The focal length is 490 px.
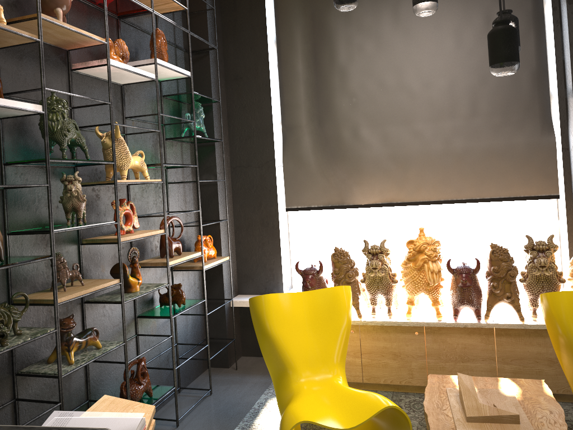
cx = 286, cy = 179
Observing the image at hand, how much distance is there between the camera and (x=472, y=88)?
393cm

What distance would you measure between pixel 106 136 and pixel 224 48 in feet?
6.44

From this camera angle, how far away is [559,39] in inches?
147

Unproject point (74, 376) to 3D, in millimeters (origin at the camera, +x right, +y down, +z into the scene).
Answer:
(-1178, 1095, 2746)

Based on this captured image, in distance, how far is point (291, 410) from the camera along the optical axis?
245 cm

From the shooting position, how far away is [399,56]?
4095 millimetres

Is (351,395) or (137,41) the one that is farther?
(137,41)

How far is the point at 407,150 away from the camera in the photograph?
160 inches

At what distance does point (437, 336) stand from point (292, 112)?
7.11 ft

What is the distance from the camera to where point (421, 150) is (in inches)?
159

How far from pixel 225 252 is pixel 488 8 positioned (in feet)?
9.61

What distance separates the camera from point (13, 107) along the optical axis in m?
2.13

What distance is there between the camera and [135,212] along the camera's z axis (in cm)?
315

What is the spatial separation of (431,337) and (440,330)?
85 mm

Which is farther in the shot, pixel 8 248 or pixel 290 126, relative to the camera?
pixel 290 126

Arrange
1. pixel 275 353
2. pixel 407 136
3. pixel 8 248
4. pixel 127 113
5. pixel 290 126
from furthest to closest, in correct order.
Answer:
pixel 290 126
pixel 407 136
pixel 127 113
pixel 275 353
pixel 8 248

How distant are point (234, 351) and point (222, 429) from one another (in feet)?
3.89

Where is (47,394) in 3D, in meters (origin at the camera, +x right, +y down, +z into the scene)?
(-1.23, 1.11, 2.55)

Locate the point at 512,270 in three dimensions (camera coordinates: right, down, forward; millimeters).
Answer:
(1490, 603, 3258)

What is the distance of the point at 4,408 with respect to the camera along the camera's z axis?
2.31 meters

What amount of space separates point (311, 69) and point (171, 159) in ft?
4.75

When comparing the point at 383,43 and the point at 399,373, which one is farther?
the point at 383,43

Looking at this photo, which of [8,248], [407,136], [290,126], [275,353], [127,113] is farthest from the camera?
[290,126]
